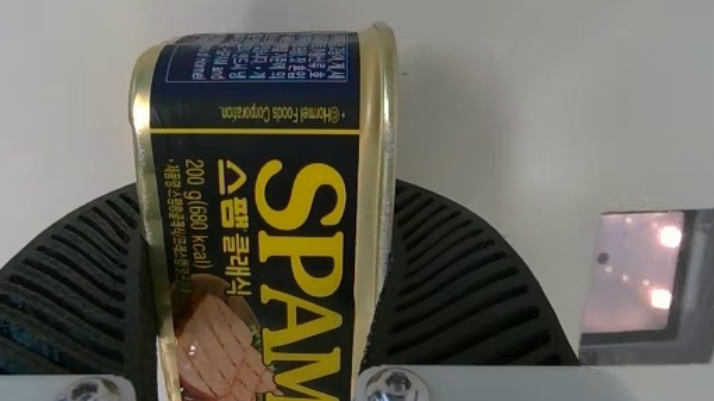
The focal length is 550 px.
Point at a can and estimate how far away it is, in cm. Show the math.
Pixel: (264, 129)
Edge pixels: (143, 227), (390, 227)
Span in the image = 390 - 143 = 247 px
Real span ≈ 4.5 cm
Depth = focal length · real span / span in the image = 550 · 4.5 / 247 = 10.0 cm
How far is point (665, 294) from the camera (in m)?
0.203
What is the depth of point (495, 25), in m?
0.174
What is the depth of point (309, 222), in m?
0.097
